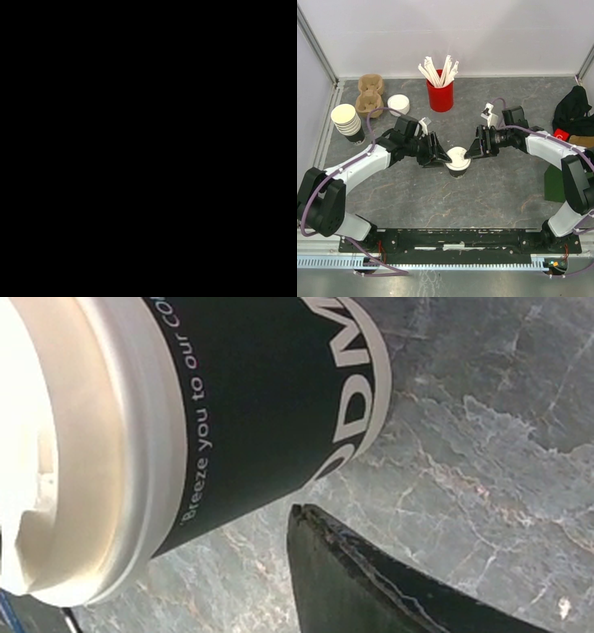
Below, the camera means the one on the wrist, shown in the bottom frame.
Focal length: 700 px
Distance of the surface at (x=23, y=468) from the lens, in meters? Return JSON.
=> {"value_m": 0.129}
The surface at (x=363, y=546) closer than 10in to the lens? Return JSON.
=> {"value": true}
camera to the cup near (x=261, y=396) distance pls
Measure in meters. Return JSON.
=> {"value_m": 0.158}
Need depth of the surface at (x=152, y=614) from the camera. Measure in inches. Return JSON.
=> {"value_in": 12.8}
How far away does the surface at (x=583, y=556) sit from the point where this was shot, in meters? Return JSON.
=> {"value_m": 0.196}
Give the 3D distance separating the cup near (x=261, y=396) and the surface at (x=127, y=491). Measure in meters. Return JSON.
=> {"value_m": 0.044}
